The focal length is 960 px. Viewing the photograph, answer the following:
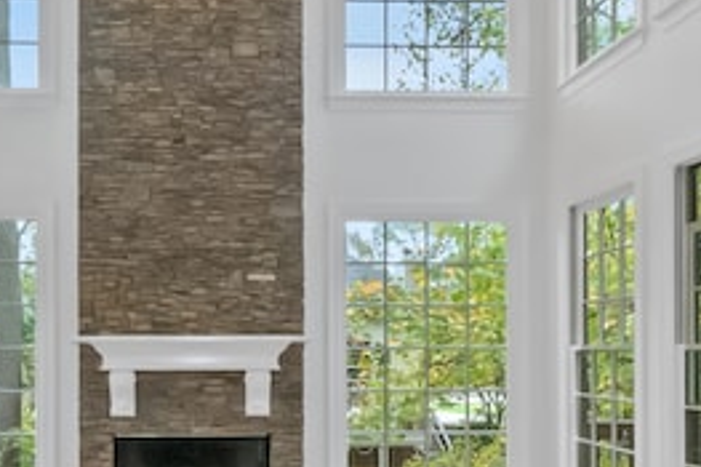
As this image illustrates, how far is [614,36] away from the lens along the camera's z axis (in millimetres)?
5997

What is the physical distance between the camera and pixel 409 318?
662 cm

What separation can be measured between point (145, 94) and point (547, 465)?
365 cm

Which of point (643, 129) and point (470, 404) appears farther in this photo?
point (470, 404)

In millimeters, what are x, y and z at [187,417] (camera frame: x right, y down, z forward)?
(-1067, 1207, 6142)

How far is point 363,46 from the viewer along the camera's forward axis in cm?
682

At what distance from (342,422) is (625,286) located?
1.99m

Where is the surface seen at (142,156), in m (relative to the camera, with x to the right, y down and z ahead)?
(-1.38, -0.51, 6.26)

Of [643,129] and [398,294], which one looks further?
[398,294]

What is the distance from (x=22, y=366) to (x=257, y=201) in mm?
1916

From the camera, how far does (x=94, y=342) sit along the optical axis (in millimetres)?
5962

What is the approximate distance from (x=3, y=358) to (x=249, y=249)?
1.79 metres

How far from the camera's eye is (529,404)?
6618 millimetres

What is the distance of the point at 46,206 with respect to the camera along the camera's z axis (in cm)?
620

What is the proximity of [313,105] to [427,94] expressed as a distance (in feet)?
2.54

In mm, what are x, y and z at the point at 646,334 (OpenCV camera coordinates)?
(1510, 540, 5218)

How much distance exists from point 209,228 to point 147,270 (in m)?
0.49

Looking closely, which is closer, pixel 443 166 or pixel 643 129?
pixel 643 129

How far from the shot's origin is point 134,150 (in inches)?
246

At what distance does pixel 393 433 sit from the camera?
6527mm

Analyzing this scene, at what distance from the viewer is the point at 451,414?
21.6ft
